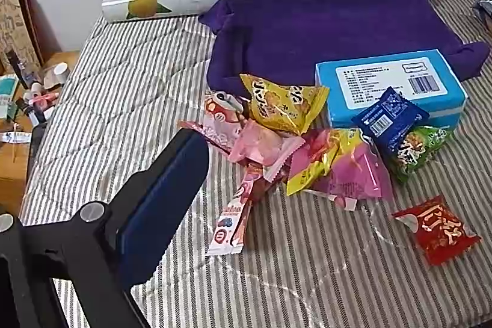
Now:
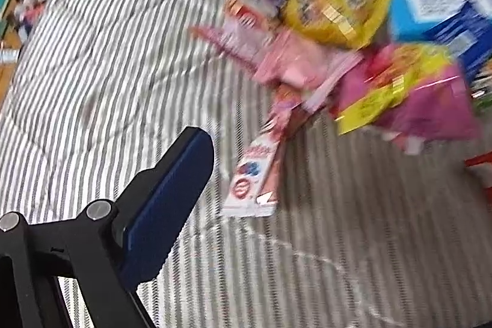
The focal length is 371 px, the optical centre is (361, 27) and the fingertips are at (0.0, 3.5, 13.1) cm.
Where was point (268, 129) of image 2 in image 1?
[238, 195]
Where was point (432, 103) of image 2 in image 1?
[350, 173]
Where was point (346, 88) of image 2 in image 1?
[293, 163]
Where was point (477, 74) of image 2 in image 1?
[401, 146]
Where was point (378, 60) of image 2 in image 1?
[317, 142]
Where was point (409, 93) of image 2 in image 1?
[332, 167]
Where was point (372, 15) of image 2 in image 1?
[312, 108]
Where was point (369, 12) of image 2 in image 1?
[309, 105]
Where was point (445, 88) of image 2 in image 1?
[357, 163]
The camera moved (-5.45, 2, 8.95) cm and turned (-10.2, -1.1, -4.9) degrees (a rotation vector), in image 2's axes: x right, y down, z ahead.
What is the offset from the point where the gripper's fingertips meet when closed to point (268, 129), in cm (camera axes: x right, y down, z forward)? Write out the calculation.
Match in image 1: (238, 195)
Lens distortion: too large to triangulate
Estimated depth: about 23.4 cm
Right of the camera: about -6.2 cm
Down from the camera: about 6.8 cm
Offset = (right, down, depth) - fingertips = (-6.2, 6.8, 23.4) - (0.0, 3.5, 13.1) = (-6.2, 3.3, 10.3) cm
Between the fingers? no
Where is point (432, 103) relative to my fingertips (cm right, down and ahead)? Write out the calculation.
Match in image 1: (350, 173)
Lens distortion: small
With the camera's turn undone = (350, 173) rotated by (10.2, 1.1, 4.9) degrees = (348, 100)
Parallax in x = 348 - 432 = -84 px
Pixels from centre = 348 - 361 = -13 px
Depth = (focal length * move right - pixels from centre * move ahead) / parallax = (371 * (-5.45) - (-13) * 8.95) / (-84) = (-2021.95 - (-116.35)) / (-84) = -1905.6 / (-84) = 22.7 cm
Right of the camera: about 4.4 cm
Down from the camera: about 4.8 cm
Offset = (right, down, depth) - fingertips = (4.4, 4.8, 22.7) - (0.0, 3.5, 13.1) = (4.4, 1.3, 9.6) cm
Between the fingers? no
